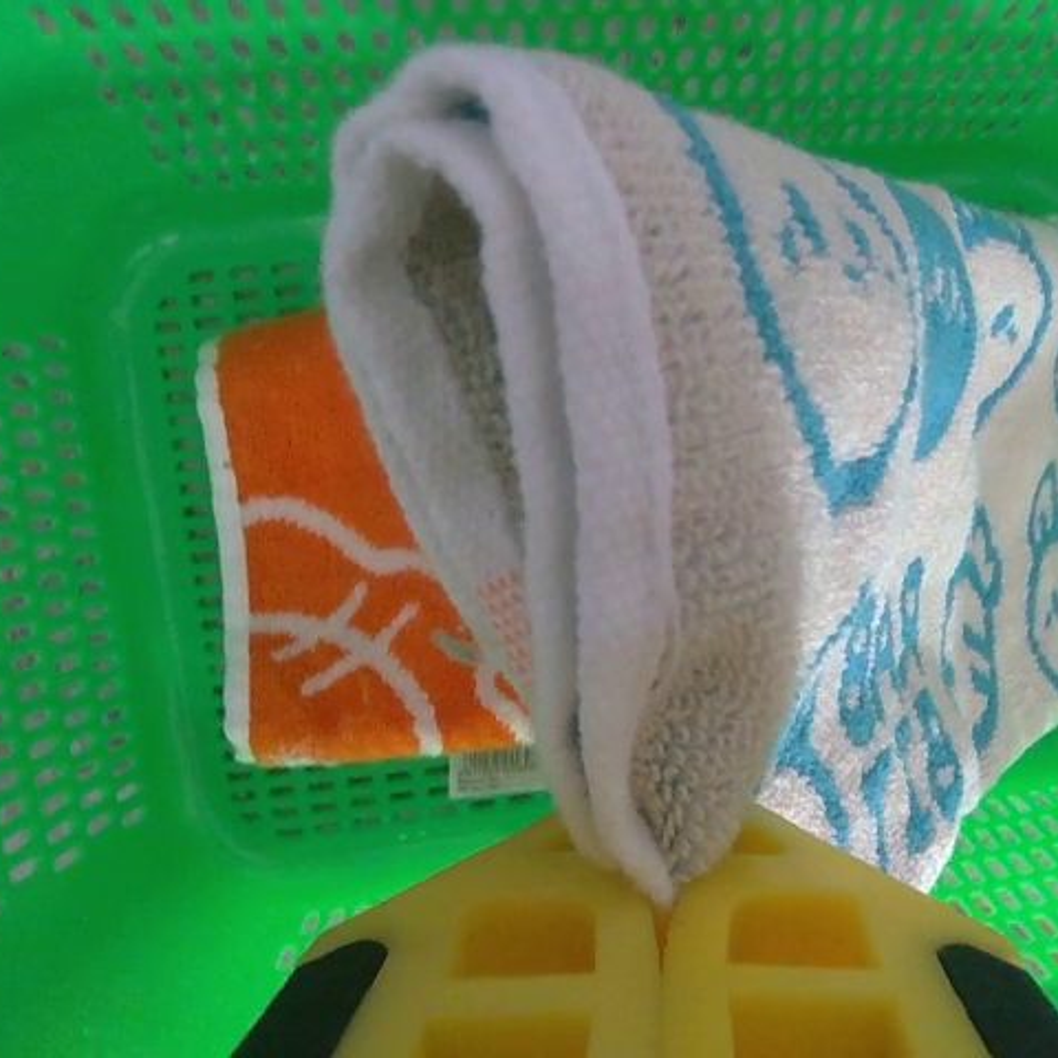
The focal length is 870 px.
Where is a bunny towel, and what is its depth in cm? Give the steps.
Position in the image: (761, 430)
Opposite edges: (673, 895), (764, 138)
Span in pixels = √((764 − 673)² + (895 − 138)²) = 762 px
True span ≈ 6.9 cm
Distance = focal length × true span ÷ span in pixels = 870 × 6.9 ÷ 762 = 7.9 cm
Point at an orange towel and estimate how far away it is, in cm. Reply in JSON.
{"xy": [355, 662], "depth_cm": 23.3}
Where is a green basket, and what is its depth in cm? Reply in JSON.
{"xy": [131, 153], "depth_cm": 20.3}
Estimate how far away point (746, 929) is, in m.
0.07
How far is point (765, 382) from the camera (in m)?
0.07
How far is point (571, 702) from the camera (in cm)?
6.7
